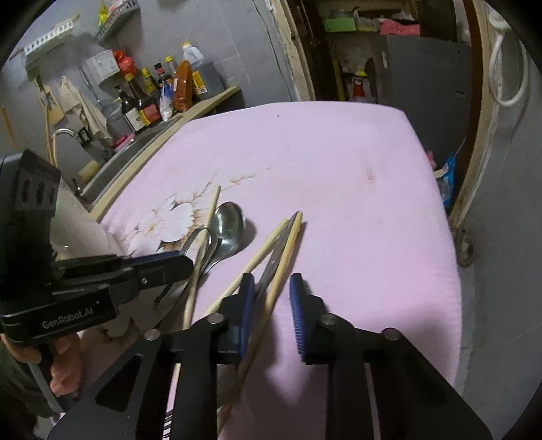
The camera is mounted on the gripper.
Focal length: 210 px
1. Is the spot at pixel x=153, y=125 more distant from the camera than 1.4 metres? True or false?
false
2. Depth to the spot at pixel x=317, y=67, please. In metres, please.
0.668 metres
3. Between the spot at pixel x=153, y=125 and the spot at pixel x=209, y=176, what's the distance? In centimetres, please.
67.1 centimetres
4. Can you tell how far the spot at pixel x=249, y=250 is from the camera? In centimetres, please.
15.7 centimetres
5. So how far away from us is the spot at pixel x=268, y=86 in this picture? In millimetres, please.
624 millimetres
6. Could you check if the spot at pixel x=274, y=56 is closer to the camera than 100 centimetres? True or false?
true
